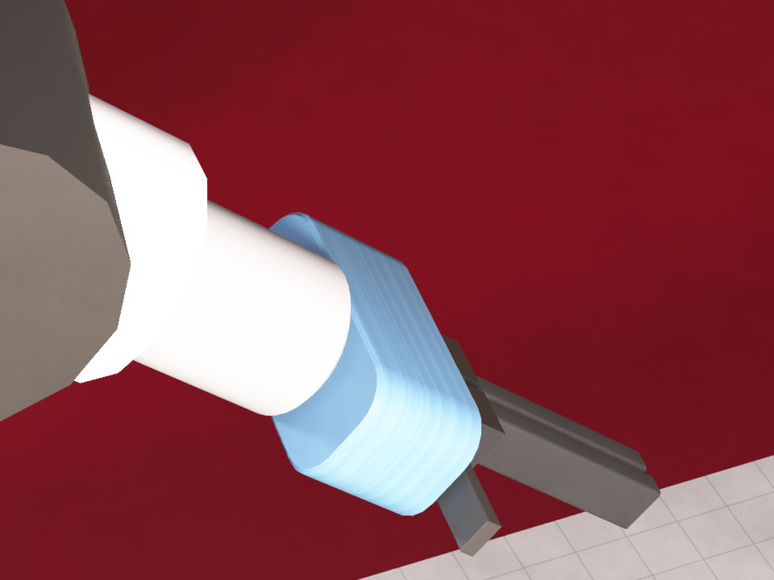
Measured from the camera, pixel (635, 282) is 283 centimetres away.
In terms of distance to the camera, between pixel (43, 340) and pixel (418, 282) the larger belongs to pixel (418, 282).
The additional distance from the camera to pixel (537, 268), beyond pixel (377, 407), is 206 centimetres.
